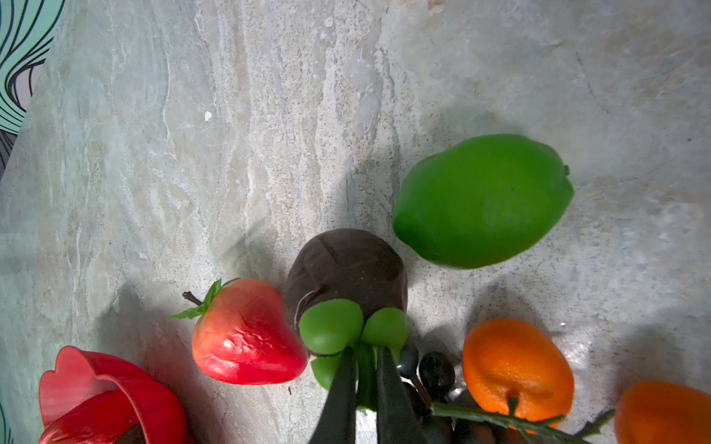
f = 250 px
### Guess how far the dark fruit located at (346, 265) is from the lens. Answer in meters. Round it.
About 0.10 m

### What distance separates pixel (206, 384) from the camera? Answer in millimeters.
About 229 mm

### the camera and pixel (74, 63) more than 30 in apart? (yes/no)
No

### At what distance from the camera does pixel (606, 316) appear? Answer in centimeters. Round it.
About 11 cm

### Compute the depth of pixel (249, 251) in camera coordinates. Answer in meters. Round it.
About 0.20 m

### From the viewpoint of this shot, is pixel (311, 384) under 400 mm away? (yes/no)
Yes

